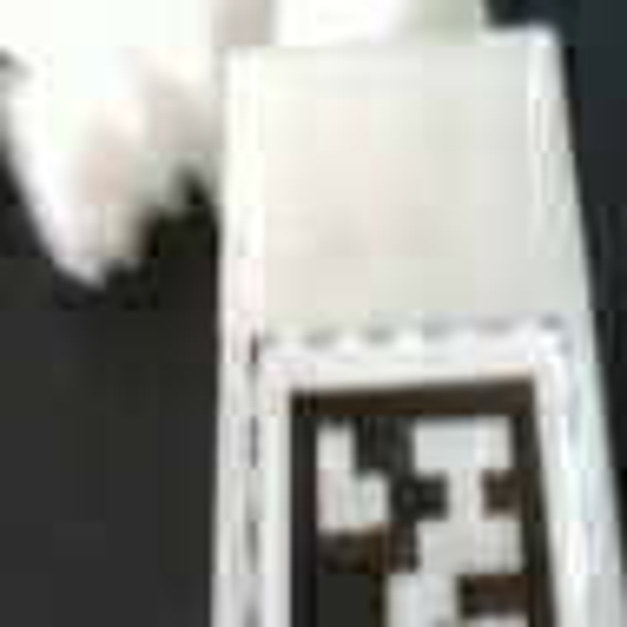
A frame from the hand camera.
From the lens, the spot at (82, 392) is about 179 mm away.
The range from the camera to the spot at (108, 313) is 184 mm.
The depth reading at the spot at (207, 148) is 179 mm.
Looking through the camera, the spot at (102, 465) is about 173 mm away.
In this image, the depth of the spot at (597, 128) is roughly 188 mm.
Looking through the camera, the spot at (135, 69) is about 169 mm away.
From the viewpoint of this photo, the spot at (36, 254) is 191 mm away.
